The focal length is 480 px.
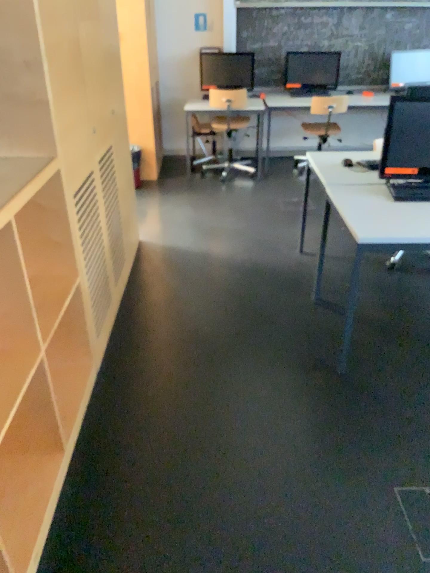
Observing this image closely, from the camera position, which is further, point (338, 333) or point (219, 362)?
point (338, 333)

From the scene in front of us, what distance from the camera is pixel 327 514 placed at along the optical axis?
170cm

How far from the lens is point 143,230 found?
399 centimetres

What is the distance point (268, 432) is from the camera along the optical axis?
6.68 feet

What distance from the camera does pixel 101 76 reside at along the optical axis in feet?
8.63

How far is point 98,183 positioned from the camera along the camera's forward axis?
2.59 m

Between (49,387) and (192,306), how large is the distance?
4.20 ft

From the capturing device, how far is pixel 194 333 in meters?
2.69

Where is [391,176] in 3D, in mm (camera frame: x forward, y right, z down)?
(2400, 882, -513)

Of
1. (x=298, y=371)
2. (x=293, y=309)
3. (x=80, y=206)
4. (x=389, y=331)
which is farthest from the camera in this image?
(x=293, y=309)

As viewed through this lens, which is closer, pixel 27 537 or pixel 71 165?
pixel 27 537

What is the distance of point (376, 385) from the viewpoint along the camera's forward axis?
2.29 meters

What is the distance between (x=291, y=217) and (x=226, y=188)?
39.2 inches

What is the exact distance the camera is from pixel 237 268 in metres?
3.38

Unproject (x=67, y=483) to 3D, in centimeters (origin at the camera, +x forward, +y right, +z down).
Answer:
(182, -55, 76)

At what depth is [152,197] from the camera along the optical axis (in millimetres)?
4727

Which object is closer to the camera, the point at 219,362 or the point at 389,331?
the point at 219,362

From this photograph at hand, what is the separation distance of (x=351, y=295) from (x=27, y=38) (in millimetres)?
1641

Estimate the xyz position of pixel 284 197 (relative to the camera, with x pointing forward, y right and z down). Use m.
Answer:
(4.71, 0.68, -0.81)

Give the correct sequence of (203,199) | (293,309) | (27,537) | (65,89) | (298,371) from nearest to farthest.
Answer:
1. (27,537)
2. (65,89)
3. (298,371)
4. (293,309)
5. (203,199)

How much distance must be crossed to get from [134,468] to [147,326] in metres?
0.98

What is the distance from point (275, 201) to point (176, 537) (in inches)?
136

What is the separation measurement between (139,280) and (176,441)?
56.7 inches
